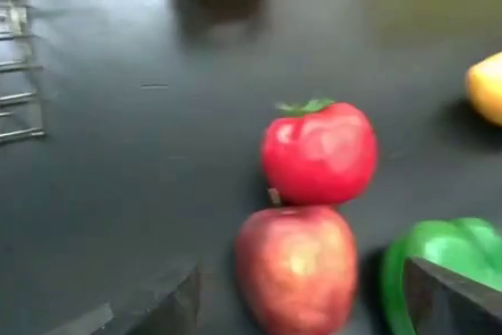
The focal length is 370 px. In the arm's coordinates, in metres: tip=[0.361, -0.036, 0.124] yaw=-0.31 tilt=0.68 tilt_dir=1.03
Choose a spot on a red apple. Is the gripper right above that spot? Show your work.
Red apple: pixel (296, 242)
Going straight down, the gripper lands at: (264, 293)
Error right in the picture ≈ 0.015 m
Error up in the picture ≈ 0.024 m
Picture right, in the arm's axes = (cos(yaw), sin(yaw)) = (cos(-0.31), sin(-0.31)) = (0.952, -0.305)
Picture up, in the arm's axes = (-sin(yaw), cos(yaw)) = (0.305, 0.952)
Move = error right × picture right + error up × picture up = 0.015 × (0.952, -0.305) + 0.024 × (0.305, 0.952) = (0.022, 0.018) m
New position = tip + move = (0.361, -0.036) + (0.022, 0.018) = (0.383, -0.018) m
Distance to move = √(0.022² + 0.018²) = 0.028 m
Lined up (within 0.02 m)? 0.028 ≥ 0.02, so no
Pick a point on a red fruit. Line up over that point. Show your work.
Red fruit: pixel (318, 143)
Going straight down, the gripper lands at: (264, 293)
Error right in the picture ≈ 0.029 m
Error up in the picture ≈ 0.080 m
Picture right, in the arm's axes = (cos(yaw), sin(yaw)) = (cos(-0.31), sin(-0.31)) = (0.952, -0.305)
Picture up, in the arm's axes = (-sin(yaw), cos(yaw)) = (0.305, 0.952)
Move = error right × picture right + error up × picture up = 0.029 × (0.952, -0.305) + 0.080 × (0.305, 0.952) = (0.052, 0.067) m
New position = tip + move = (0.361, -0.036) + (0.052, 0.067) = (0.413, 0.031) m
Distance to move = √(0.052² + 0.067²) = 0.085 m
Lined up to begin with (within 0.02 m)? 0.085 ≥ 0.02, so no
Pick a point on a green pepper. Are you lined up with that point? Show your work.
Green pepper: pixel (462, 244)
Going straight down, the gripper lands at: (264, 293)
Error right in the picture ≈ 0.106 m
Error up in the picture ≈ 0.026 m
Picture right, in the arm's axes = (cos(yaw), sin(yaw)) = (cos(-0.31), sin(-0.31)) = (0.952, -0.305)
Picture up, in the arm's axes = (-sin(yaw), cos(yaw)) = (0.305, 0.952)
Move = error right × picture right + error up × picture up = 0.106 × (0.952, -0.305) + 0.026 × (0.305, 0.952) = (0.109, -0.008) m
New position = tip + move = (0.361, -0.036) + (0.109, -0.008) = (0.470, -0.044) m
Distance to move = √(0.109² + (-0.008)²) = 0.109 m
Lined up (within 0.02 m)? 0.109 ≥ 0.02, so no
